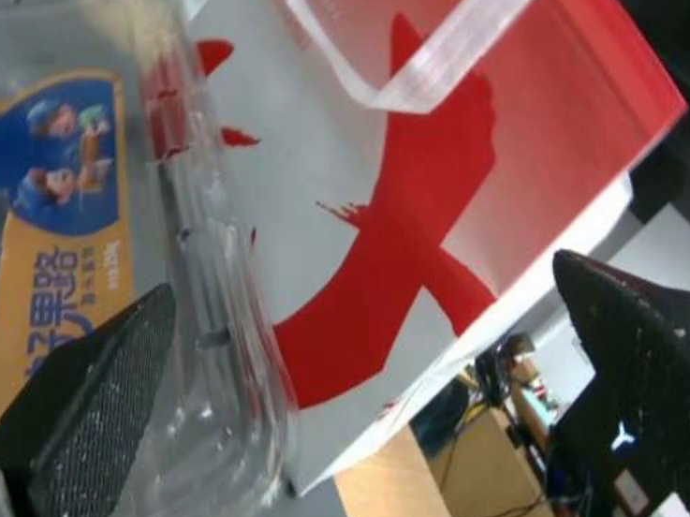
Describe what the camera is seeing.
A clear plastic container with an orange and blue label sits next to a white surface with bold red brush-like markings, with dark gripper fingers at both sides and a cluttered area in the background.

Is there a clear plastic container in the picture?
Yes, there is a clear plastic container on the left.

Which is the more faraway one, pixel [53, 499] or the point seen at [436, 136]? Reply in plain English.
The point seen at [436, 136] is farther.

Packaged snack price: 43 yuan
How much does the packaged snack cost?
The packaged snack costs 43 yuan.

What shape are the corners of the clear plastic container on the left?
The container's visible corner is rounded.

